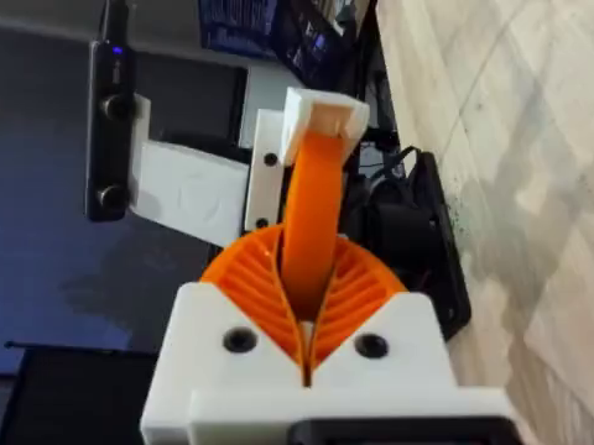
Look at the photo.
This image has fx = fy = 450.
What's the depth to the surface at x=193, y=68?
(a) 1.5 metres
(b) 2.9 metres
(c) 9.9 metres
(d) 5.3 metres
(b) 2.9 metres
Does the surface at x=163, y=250 sit beyond the 0.9 metres mark from the camera?
(a) Yes
(b) No
(a) Yes
the depth at the surface at x=186, y=78?
(a) 4.0 metres
(b) 2.8 metres
(c) 2.0 metres
(b) 2.8 metres
Judging by depth only, is the surface at x=187, y=229 nearer to the viewer than the surface at x=265, y=271?
(a) No
(b) Yes
(a) No
